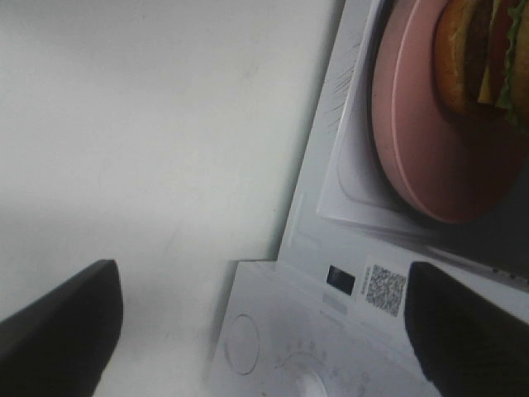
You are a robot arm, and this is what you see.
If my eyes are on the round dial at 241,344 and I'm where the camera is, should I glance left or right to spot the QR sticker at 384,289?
right
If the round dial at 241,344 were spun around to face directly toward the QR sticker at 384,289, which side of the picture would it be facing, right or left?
right
